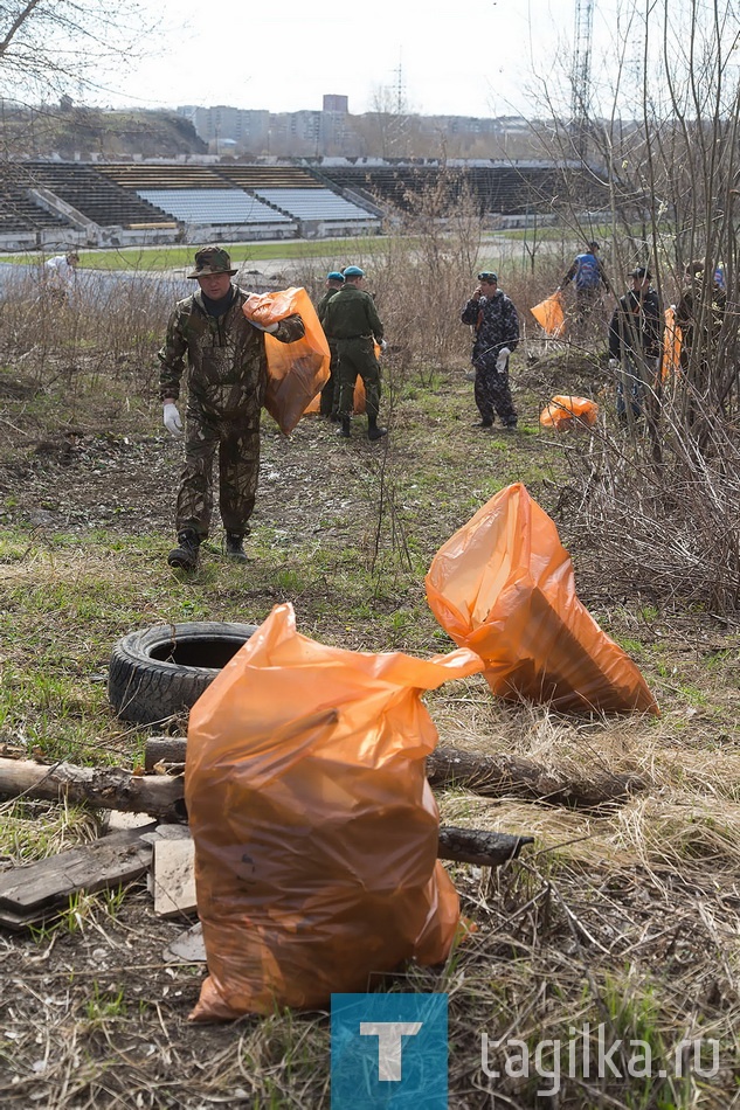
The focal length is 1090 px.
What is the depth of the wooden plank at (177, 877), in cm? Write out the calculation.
Opposite edges: (171, 839), (175, 915)
Physical size ~ 20.6 cm
Size in the image = sqrt((175 - 171)**2 + (915 - 839)**2) = 76 px
Distance from the camera = focal length * physical size / size in the image = 1090 * 20.6 / 76 = 295.4 cm
